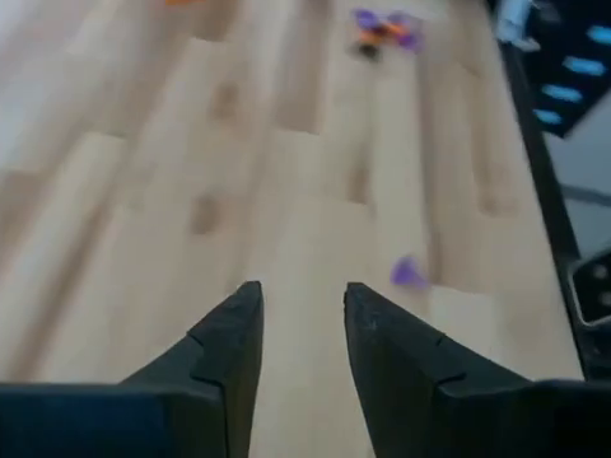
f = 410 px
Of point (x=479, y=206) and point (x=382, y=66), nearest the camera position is point (x=479, y=206).
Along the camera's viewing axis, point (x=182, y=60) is 37 centimeters out.
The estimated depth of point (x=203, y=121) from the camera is 33 centimeters.
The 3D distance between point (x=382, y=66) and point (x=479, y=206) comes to 17 centimeters.
